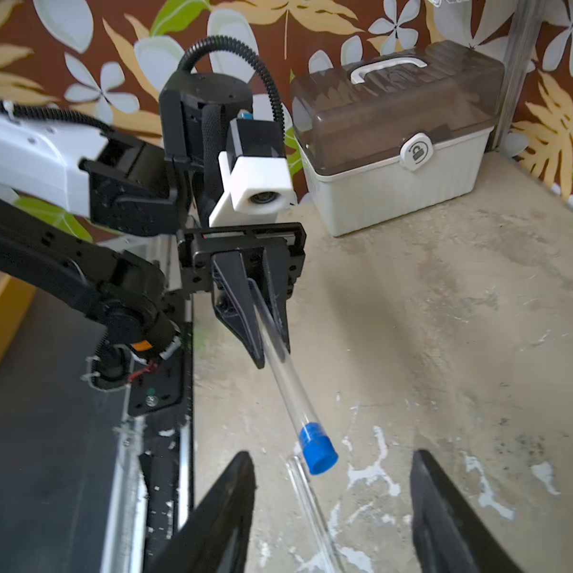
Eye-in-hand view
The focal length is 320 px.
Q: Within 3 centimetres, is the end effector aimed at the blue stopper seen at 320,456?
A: No.
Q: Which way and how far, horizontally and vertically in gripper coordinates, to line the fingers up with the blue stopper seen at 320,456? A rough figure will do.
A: The gripper should go 1 centimetre left and 5 centimetres down.
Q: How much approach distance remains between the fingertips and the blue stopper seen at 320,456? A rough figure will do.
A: About 4 centimetres, forward only.
